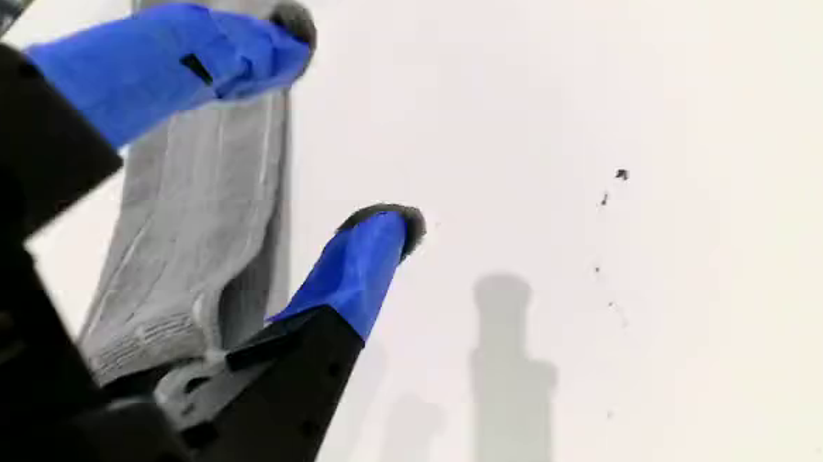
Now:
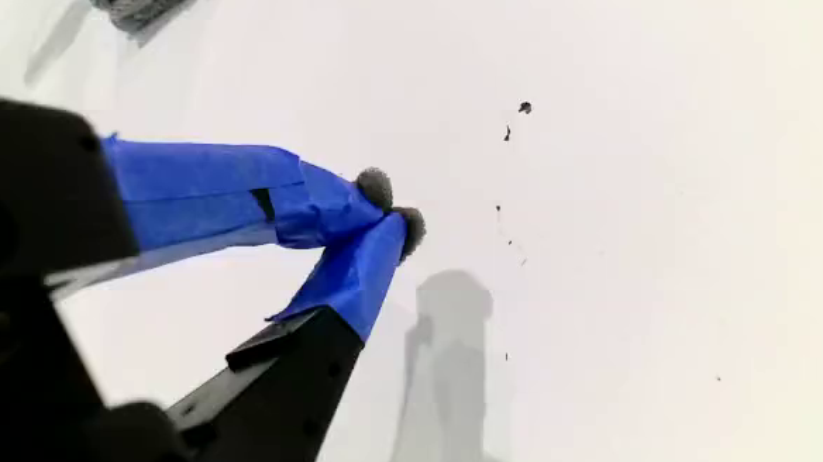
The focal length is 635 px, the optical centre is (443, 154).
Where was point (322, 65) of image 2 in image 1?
[415, 116]
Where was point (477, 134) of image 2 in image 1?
[574, 196]
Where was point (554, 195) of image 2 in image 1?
[654, 261]
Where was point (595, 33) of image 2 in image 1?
[691, 108]
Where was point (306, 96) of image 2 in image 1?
[401, 145]
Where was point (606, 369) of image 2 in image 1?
[710, 430]
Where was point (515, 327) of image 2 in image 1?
[619, 384]
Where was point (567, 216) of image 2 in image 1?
[667, 282]
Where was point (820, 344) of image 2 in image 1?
out of view
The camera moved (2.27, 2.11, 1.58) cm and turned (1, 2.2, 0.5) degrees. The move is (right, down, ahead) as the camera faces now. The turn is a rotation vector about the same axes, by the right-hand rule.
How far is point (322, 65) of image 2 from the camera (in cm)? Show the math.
Same point in image 1: (415, 116)
Lens distortion: small
With the camera's turn undone = (415, 116) rotated by (-1, -2.2, -0.5) degrees = (390, 127)
Shift in x = 390 - 322 = 68 px
Pixels from centre = 390 - 443 = -53 px
Depth = (focal length * move right - pixels from centre * move ahead) / shift = (635 * 2.27 - (-53) * 1.58) / 68 = (1441.45 - (-83.74)) / 68 = 1525.19 / 68 = 22.4 cm
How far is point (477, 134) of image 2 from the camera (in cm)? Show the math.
Same point in image 1: (574, 196)
Lens distortion: small
With the camera's turn undone = (574, 196) rotated by (-1, -2.2, -0.5) degrees = (549, 206)
Shift in x = 549 - 477 = 72 px
Pixels from centre = 549 - 443 = 106 px
Depth = (focal length * move right - pixels from centre * move ahead) / shift = (635 * 2.27 - 106 * 1.58) / 72 = (1441.45 - 167.48) / 72 = 1273.97 / 72 = 17.7 cm
